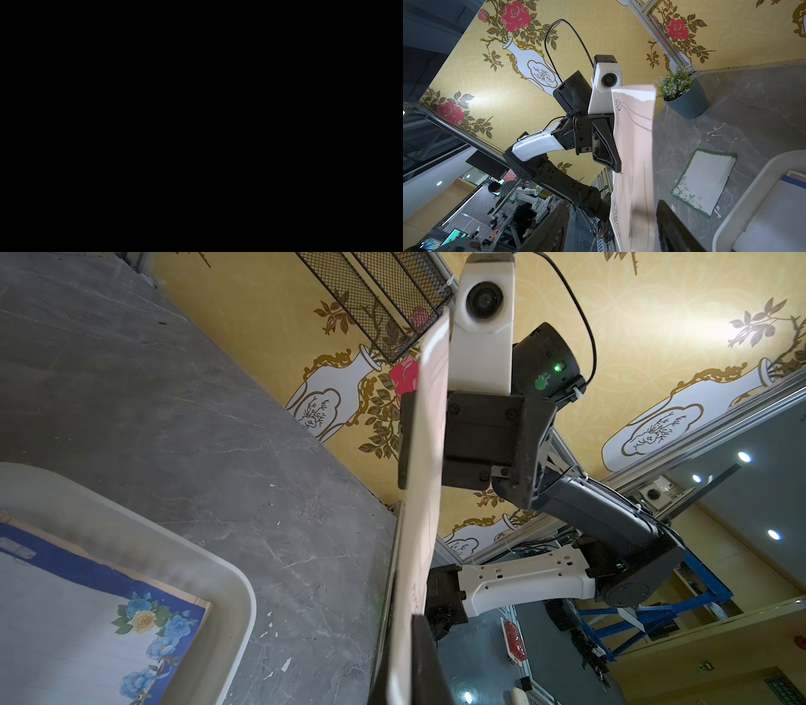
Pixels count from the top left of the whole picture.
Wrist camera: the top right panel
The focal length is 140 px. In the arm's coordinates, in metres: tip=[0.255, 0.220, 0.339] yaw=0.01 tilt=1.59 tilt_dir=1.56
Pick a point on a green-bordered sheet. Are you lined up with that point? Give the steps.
Green-bordered sheet: pixel (705, 181)
Spot straight below the gripper: (627, 220)
Offset right in the image ≈ 0.042 m
Offset up in the image ≈ 0.230 m
Image right, in the arm's axes = (cos(yaw), sin(yaw)) = (cos(0.01), sin(0.01)) = (1.000, 0.010)
Image up, in the arm's axes = (-sin(yaw), cos(yaw)) = (-0.010, 1.000)
Move = offset right · image right + offset up · image up = 0.042 · (1.000, 0.010) + 0.230 · (-0.010, 1.000) = (0.040, 0.230) m
Target = tip + move = (0.255, 0.220) + (0.040, 0.230) = (0.295, 0.450) m
Distance to move = √(0.040² + 0.230²) = 0.233 m
Lined up (within 0.02 m)? 0.233 ≥ 0.02, so no
